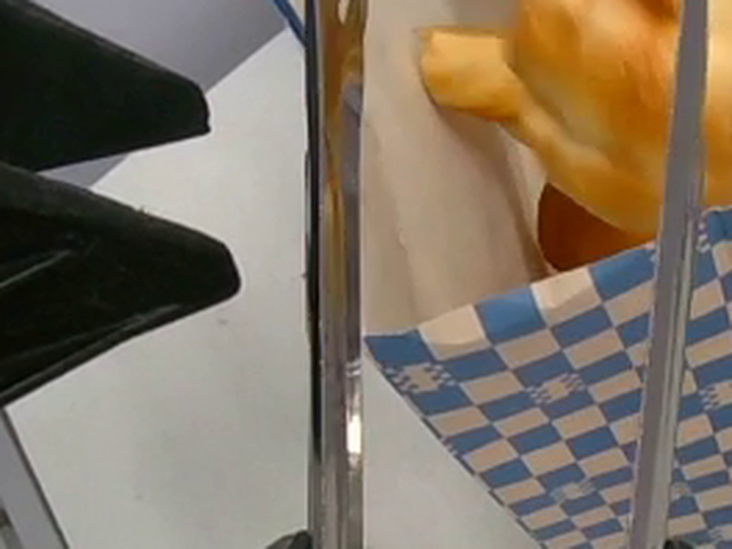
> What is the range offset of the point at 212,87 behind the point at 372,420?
22.3 cm
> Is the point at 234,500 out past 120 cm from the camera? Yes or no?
no
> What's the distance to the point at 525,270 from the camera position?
40.7 cm
